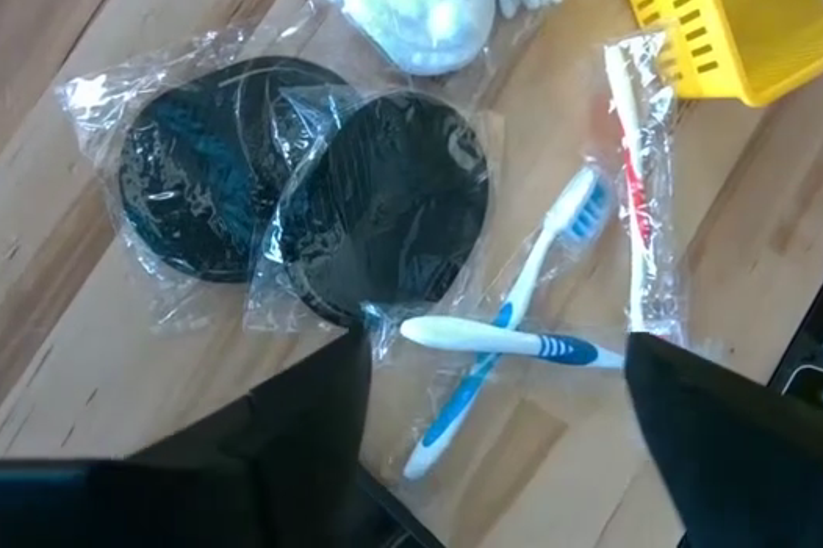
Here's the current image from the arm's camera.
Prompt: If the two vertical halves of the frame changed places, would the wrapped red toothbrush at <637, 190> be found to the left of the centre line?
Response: yes

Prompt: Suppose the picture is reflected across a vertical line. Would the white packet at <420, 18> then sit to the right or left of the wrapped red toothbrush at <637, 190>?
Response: right

